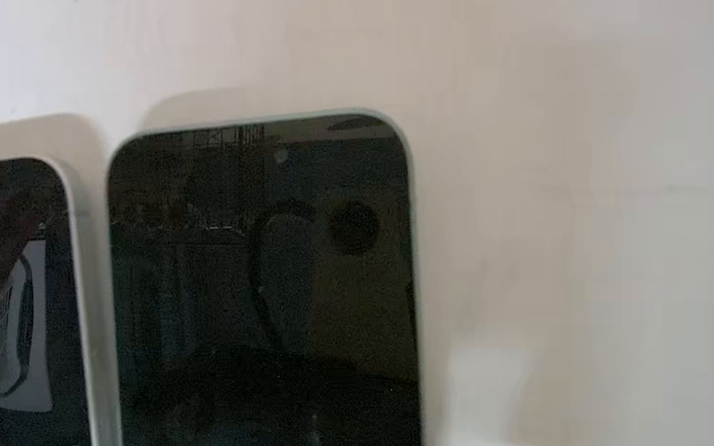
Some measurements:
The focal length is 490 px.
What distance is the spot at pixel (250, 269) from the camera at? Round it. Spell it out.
Four inches.
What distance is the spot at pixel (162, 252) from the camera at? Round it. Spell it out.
Four inches.
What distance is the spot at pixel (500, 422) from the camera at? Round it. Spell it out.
Five inches.
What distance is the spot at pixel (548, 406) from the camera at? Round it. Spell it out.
Five inches.
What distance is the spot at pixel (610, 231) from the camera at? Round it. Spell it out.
Five inches.
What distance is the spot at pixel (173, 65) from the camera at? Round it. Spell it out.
Five inches.
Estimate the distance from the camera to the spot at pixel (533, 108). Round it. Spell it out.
Five inches.
